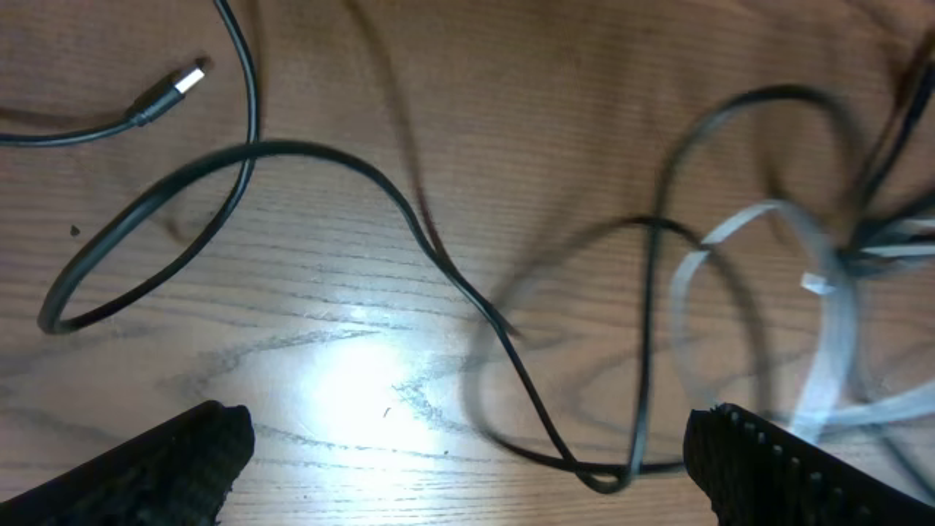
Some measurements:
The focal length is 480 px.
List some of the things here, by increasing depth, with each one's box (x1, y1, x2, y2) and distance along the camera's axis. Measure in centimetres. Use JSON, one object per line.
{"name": "black cable", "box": [0, 115, 136, 148], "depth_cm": 19.7}
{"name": "white cable", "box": [669, 200, 858, 441], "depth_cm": 32.0}
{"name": "white cable", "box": [827, 381, 935, 427], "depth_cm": 34.9}

